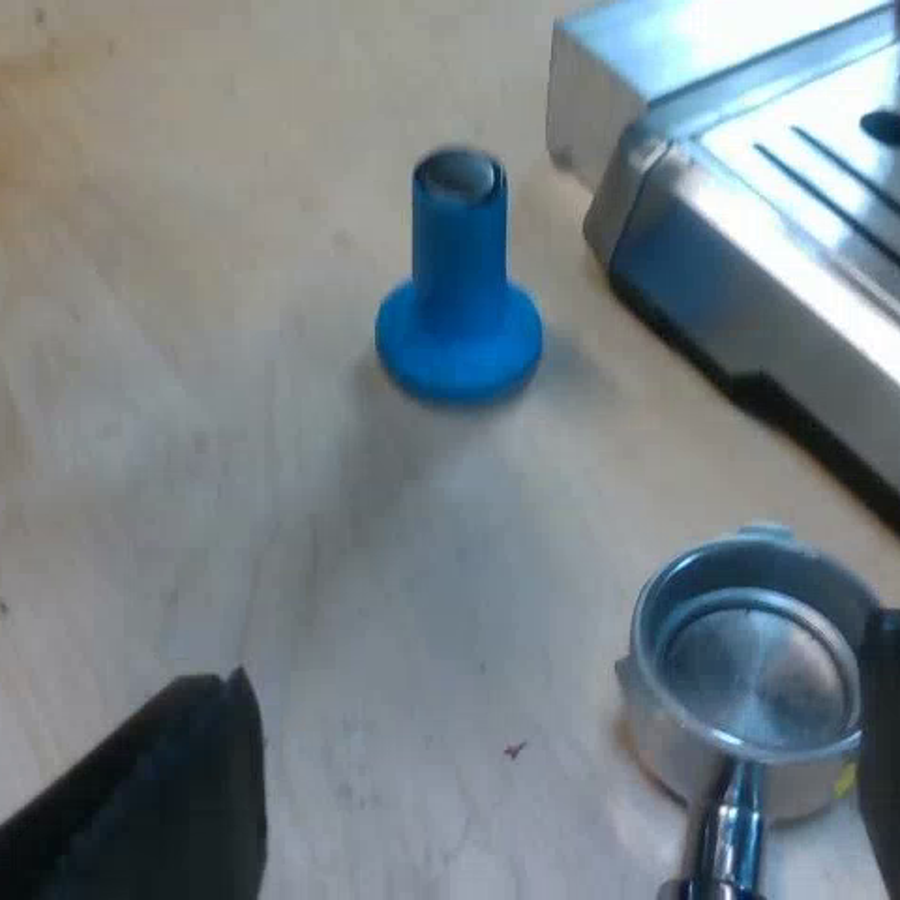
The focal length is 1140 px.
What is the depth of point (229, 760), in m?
0.11
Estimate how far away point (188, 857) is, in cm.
9.6
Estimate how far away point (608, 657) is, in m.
0.29
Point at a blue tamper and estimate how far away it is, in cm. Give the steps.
Location: (458, 329)
Endpoints: (458, 149), (458, 402)
Size in pixels = 402 - 149 = 253 px
Actual size: about 7.1 cm
Depth = focal length * actual size / size in pixels = 1140 * 7.1 / 253 = 32.0 cm
